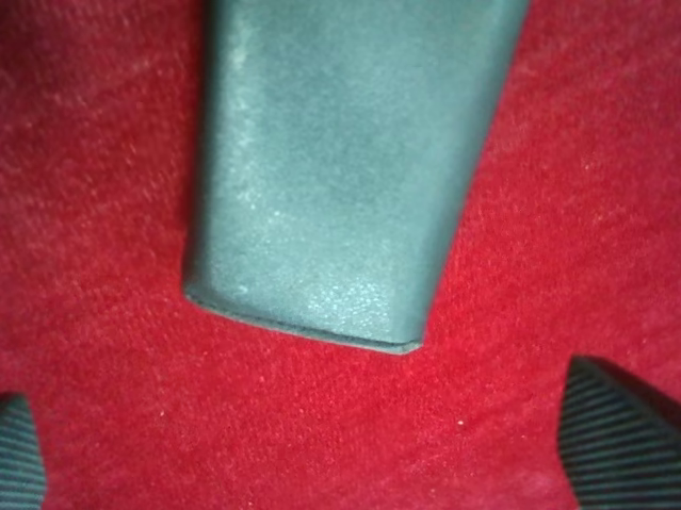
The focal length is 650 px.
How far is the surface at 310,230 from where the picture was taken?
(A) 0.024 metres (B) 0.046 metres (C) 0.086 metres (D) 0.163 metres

D

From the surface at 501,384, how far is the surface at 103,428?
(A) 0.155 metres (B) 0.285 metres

A

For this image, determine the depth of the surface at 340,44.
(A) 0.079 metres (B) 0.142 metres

B

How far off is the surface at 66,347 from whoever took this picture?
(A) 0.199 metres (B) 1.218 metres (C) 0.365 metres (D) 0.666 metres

A

